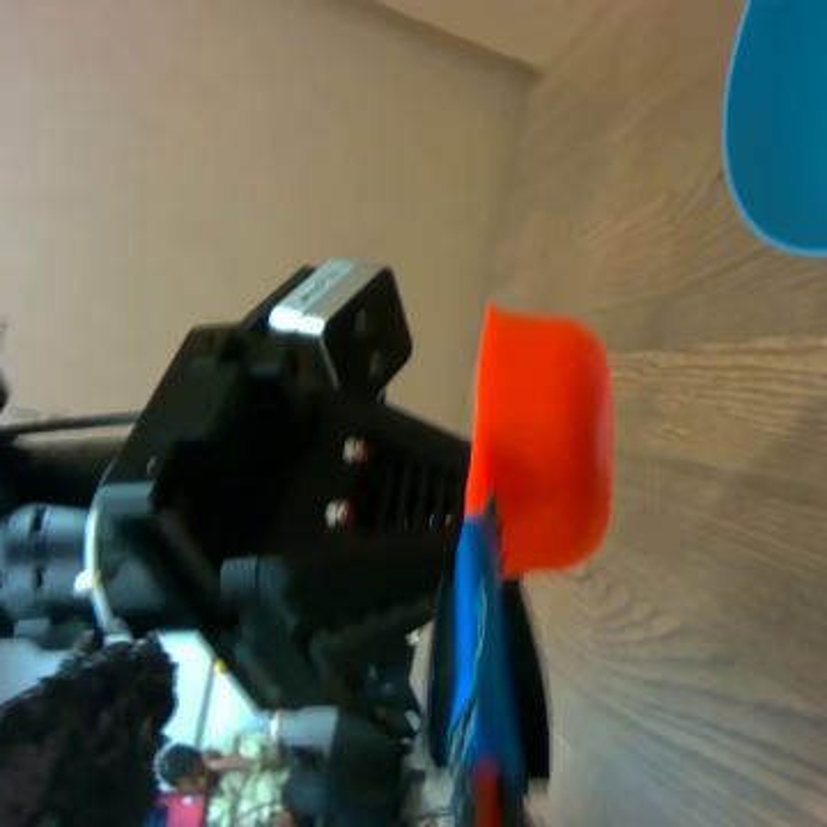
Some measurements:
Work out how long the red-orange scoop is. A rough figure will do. 5 cm
